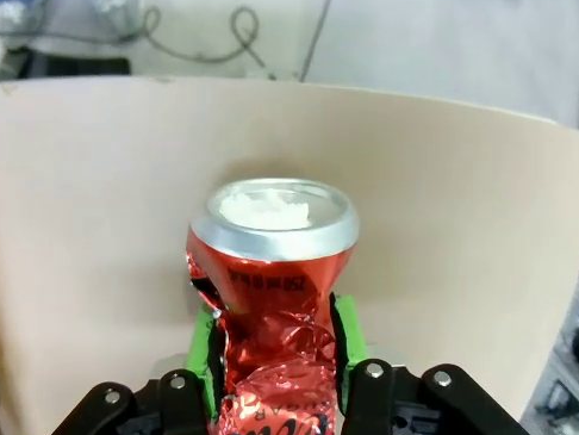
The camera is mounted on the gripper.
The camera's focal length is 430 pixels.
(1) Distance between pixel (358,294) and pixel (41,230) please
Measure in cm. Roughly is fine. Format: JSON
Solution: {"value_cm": 13}
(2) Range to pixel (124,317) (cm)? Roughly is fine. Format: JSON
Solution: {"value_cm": 16}
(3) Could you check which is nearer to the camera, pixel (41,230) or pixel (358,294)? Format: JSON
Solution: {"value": "pixel (41,230)"}
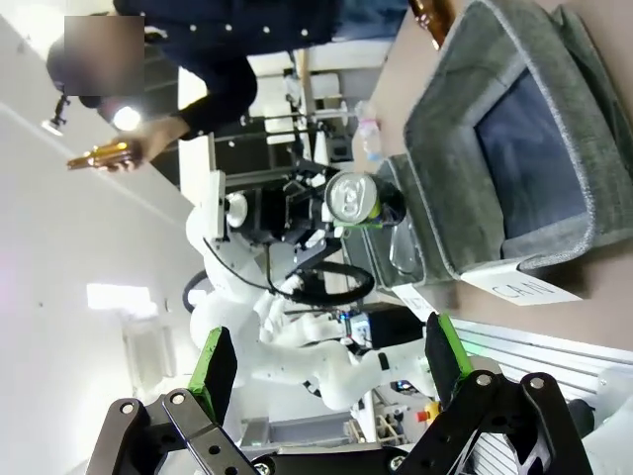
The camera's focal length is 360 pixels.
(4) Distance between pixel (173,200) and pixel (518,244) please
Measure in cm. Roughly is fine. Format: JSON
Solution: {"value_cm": 458}
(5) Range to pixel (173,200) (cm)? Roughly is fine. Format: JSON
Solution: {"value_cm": 442}
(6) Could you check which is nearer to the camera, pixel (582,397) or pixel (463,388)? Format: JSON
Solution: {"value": "pixel (463,388)"}
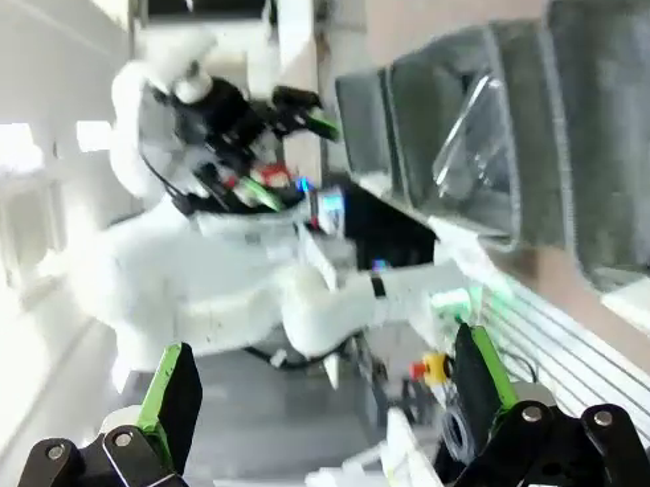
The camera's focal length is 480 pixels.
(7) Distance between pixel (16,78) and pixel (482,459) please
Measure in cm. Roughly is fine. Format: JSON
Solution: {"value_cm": 341}
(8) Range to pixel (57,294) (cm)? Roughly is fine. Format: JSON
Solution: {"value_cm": 314}
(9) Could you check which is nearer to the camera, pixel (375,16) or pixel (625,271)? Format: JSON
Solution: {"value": "pixel (625,271)"}
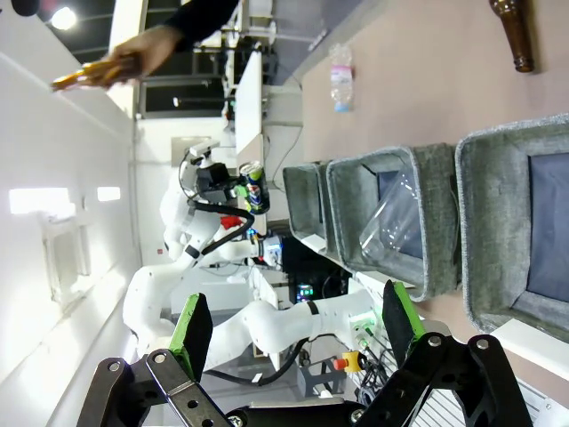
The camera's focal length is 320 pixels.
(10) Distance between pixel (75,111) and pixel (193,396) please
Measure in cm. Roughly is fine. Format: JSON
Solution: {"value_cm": 380}
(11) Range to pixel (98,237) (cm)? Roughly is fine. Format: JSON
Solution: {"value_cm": 356}
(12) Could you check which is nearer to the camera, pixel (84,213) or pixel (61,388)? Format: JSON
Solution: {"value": "pixel (61,388)"}
